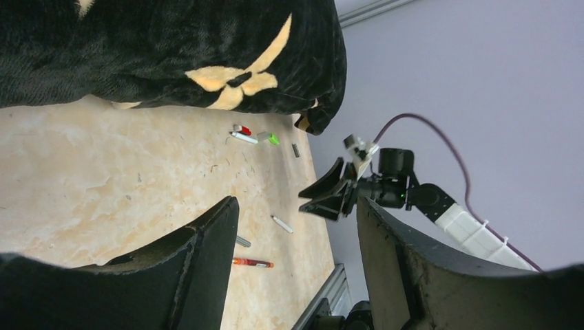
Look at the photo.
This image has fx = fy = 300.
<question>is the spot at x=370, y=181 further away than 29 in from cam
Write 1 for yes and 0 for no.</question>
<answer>0</answer>
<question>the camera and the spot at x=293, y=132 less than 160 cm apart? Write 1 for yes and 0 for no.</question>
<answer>1</answer>
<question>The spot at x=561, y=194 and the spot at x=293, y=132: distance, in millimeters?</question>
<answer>Around 685 mm.</answer>
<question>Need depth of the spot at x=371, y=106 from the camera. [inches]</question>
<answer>Estimated at 34.9 in.</answer>
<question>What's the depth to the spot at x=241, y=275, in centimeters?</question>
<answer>Estimated at 45.1 cm.</answer>
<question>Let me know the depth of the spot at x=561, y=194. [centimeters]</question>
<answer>Estimated at 72.7 cm.</answer>
